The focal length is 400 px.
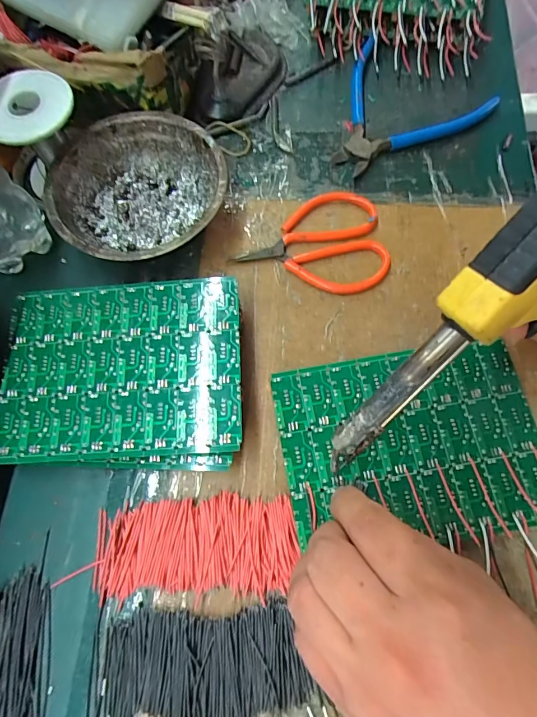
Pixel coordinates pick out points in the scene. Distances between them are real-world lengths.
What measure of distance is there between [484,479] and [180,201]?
29.4 centimetres

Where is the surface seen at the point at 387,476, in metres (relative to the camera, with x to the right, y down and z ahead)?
(0.071, 0.070, 0.236)

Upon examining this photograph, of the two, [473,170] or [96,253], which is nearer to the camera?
[96,253]

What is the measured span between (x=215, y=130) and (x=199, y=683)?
1.292 feet

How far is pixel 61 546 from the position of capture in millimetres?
245

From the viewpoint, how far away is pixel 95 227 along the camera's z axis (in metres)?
0.305

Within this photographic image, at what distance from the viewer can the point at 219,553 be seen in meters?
0.232

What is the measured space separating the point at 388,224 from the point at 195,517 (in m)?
0.253

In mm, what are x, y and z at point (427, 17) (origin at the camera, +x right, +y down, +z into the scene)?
(137, -292, 339)

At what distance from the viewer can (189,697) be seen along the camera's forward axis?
0.209m

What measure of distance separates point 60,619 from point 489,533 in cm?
25.4

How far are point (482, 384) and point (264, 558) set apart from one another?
0.171 m

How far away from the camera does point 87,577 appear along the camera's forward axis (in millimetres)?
240

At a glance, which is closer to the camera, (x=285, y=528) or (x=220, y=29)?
(x=285, y=528)

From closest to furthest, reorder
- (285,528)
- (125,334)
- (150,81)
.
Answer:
1. (285,528)
2. (125,334)
3. (150,81)

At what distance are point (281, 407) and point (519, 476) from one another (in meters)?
0.146

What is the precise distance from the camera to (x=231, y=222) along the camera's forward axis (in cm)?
31.4

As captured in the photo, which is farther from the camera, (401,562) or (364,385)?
(364,385)

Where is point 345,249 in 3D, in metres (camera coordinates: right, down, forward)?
(0.058, -0.082, 0.298)

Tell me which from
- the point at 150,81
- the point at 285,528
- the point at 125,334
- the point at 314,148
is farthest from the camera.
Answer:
the point at 314,148

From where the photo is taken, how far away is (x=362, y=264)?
0.299 m

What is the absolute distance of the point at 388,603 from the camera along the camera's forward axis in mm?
152

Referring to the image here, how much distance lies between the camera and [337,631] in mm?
158
